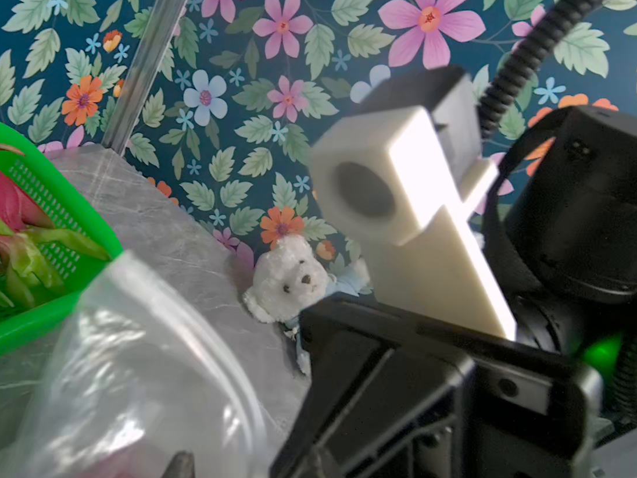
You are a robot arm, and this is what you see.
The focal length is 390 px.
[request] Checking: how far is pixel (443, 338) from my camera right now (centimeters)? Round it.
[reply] 14 centimeters.
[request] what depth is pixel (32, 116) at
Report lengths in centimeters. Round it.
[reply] 52 centimeters from the camera.
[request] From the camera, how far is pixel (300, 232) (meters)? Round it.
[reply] 0.75 meters.
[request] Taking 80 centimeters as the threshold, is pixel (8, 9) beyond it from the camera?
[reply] nope
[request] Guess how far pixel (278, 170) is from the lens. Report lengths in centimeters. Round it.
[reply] Pixel (278, 170) sits about 72 centimeters away.
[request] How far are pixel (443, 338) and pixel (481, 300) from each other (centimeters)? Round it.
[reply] ~2 centimeters
